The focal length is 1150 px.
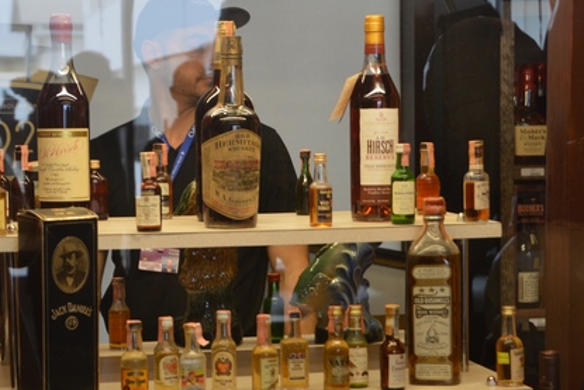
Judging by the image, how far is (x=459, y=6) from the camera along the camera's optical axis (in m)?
2.58

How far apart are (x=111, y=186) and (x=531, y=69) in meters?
0.95

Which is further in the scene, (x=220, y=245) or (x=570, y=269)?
(x=570, y=269)

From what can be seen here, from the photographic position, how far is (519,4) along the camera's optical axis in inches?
101

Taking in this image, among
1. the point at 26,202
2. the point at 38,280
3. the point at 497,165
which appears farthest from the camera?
the point at 497,165

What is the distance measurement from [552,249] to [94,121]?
1.01 meters

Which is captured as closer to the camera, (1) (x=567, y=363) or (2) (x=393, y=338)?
(2) (x=393, y=338)

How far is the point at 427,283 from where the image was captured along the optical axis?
6.70 feet

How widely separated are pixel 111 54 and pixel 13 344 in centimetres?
68

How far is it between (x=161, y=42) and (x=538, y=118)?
83 cm

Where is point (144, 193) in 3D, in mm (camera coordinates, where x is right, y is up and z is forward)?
(-256, 3, 1981)

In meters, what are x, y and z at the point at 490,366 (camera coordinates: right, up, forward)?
(0.45, -0.39, 2.60)

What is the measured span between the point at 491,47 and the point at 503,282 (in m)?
0.52

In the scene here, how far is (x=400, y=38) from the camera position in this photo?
2515mm

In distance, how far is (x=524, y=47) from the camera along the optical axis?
2556 millimetres

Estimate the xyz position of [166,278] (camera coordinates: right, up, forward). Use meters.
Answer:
(-0.26, -0.17, 2.35)

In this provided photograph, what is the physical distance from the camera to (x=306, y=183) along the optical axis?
7.50 feet

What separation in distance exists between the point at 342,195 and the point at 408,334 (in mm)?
413

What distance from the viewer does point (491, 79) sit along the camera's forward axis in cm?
259

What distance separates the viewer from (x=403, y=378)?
2035mm

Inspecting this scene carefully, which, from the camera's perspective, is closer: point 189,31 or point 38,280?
point 38,280

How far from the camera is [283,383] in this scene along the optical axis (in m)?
2.04

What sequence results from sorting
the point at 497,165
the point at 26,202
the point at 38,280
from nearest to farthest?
1. the point at 38,280
2. the point at 26,202
3. the point at 497,165
